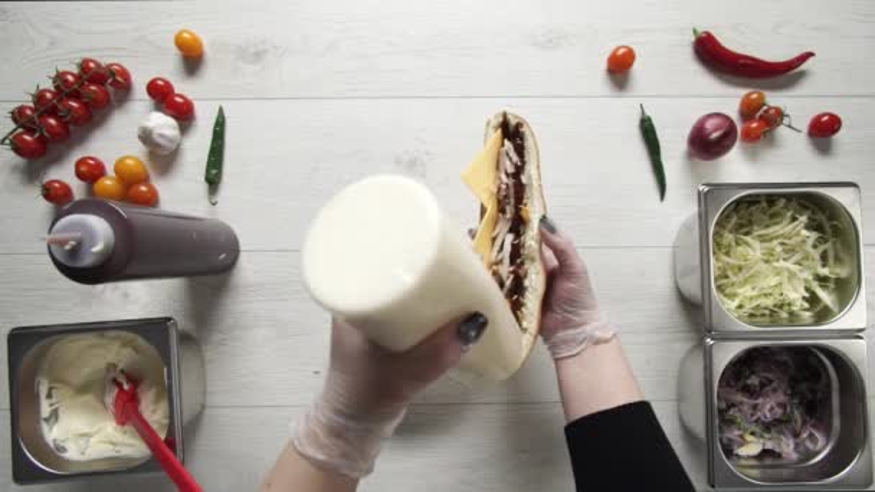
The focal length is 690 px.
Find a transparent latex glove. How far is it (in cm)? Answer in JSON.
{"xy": [373, 393], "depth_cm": 54.2}
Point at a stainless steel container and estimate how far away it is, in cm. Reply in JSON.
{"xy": [28, 397], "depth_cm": 66.6}
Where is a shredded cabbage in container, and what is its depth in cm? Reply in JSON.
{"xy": [776, 261], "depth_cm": 70.3}
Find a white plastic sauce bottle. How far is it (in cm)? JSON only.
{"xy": [406, 274], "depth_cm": 40.6}
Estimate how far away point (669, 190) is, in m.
0.79
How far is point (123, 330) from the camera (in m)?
0.66
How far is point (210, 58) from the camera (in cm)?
79.8
